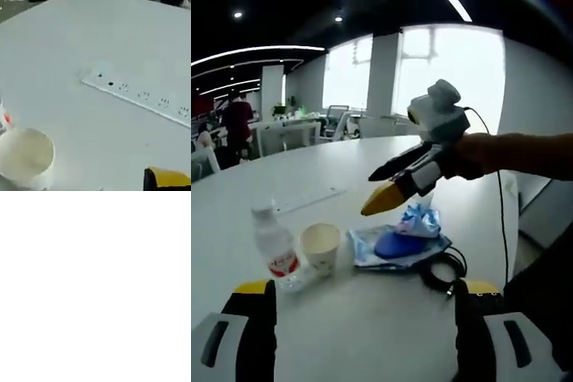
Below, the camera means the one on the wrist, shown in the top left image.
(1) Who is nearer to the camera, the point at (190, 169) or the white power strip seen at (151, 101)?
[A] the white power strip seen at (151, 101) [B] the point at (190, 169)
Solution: [B] the point at (190, 169)
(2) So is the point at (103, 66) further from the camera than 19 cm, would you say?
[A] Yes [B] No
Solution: [A] Yes
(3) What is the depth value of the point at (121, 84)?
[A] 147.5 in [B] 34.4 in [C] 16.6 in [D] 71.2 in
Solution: [C] 16.6 in
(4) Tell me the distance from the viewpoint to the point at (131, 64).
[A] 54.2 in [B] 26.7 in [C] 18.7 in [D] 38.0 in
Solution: [C] 18.7 in
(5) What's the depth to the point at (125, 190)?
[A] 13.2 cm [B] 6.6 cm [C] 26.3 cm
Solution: [C] 26.3 cm
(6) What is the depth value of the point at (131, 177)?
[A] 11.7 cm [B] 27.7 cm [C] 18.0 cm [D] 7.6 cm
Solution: [B] 27.7 cm
